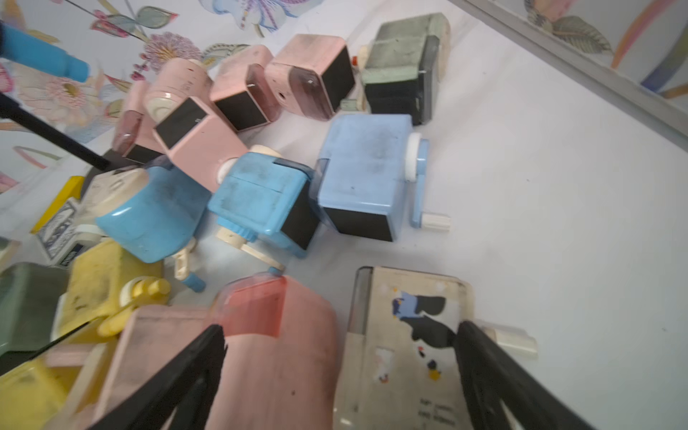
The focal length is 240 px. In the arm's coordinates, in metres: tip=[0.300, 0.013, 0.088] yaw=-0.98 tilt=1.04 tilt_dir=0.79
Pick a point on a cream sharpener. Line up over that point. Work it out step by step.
Cream sharpener: at (405, 334)
Going straight down, the gripper lands at: (358, 347)
Error right in the image ≈ 0.025 m
Error up in the image ≈ 0.005 m
Image right, in the arm's axes = (cos(yaw), sin(yaw)) = (cos(-0.98), sin(-0.98)) = (0.557, -0.830)
Image up, in the arm's axes = (-sin(yaw), cos(yaw)) = (0.830, 0.557)
Move = error right * image right + error up * image up = 0.025 * (0.557, -0.830) + 0.005 * (0.830, 0.557) = (0.018, -0.018) m
Target = tip + move = (0.300, 0.013) + (0.018, -0.018) = (0.318, -0.005) m
Length of the move = sqrt(0.018^2 + (-0.018)^2) = 0.025 m
Already lined up (within 0.02 m)? 0.025 >= 0.02, so no
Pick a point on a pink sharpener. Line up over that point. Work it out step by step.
Pink sharpener: at (276, 353)
Going straight down, the gripper lands at: (358, 347)
Error right in the image ≈ -0.033 m
Error up in the image ≈ -0.003 m
Image right, in the arm's axes = (cos(yaw), sin(yaw)) = (cos(-0.98), sin(-0.98)) = (0.557, -0.830)
Image up, in the arm's axes = (-sin(yaw), cos(yaw)) = (0.830, 0.557)
Move = error right * image right + error up * image up = -0.033 * (0.557, -0.830) + (-0.003) * (0.830, 0.557) = (-0.021, 0.026) m
Target = tip + move = (0.300, 0.013) + (-0.021, 0.026) = (0.279, 0.039) m
Length of the move = sqrt((-0.021)^2 + 0.026^2) = 0.033 m
Already lined up (within 0.02 m)? 0.033 >= 0.02, so no
